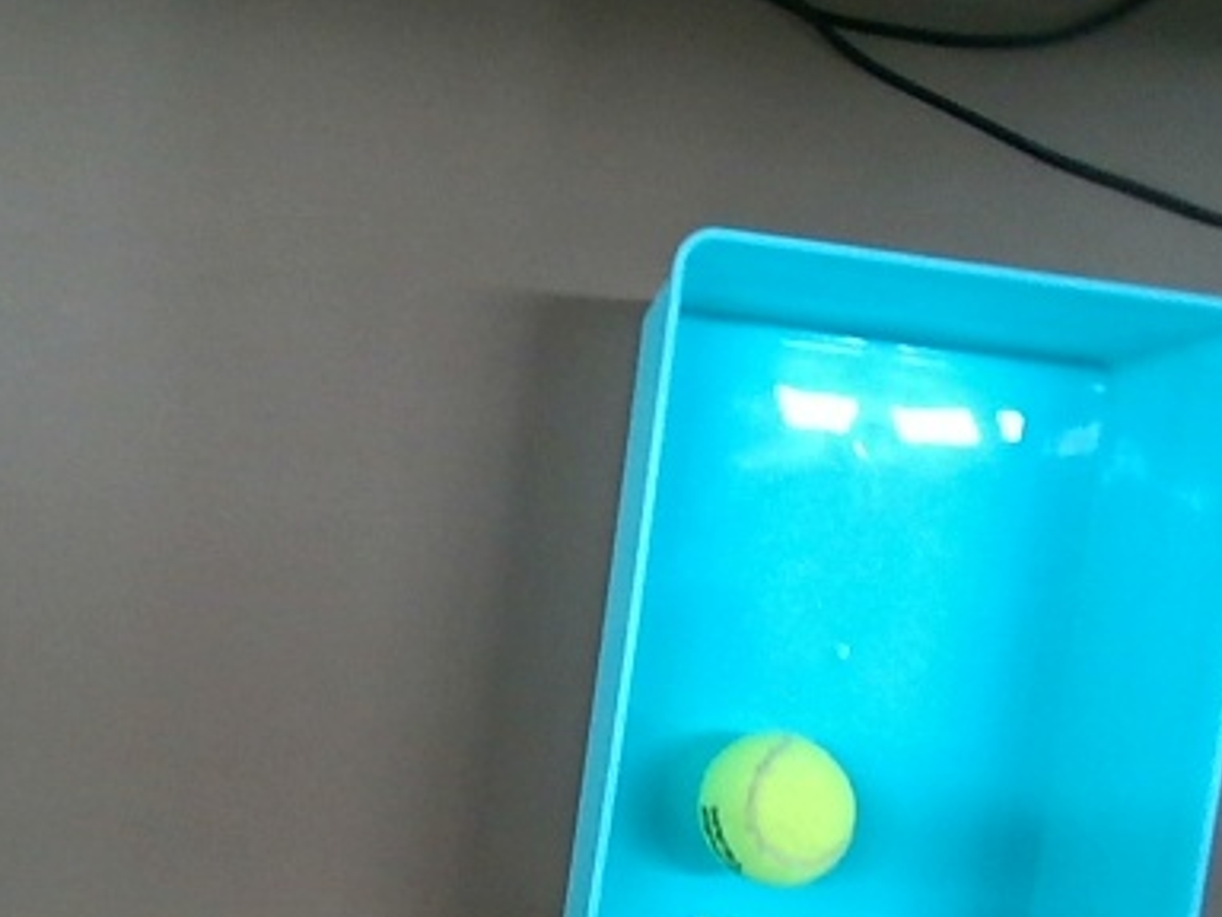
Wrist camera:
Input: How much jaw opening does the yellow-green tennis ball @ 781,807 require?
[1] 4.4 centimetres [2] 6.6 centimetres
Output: 2
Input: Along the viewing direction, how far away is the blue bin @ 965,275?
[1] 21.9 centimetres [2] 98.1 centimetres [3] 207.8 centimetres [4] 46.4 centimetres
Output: 4
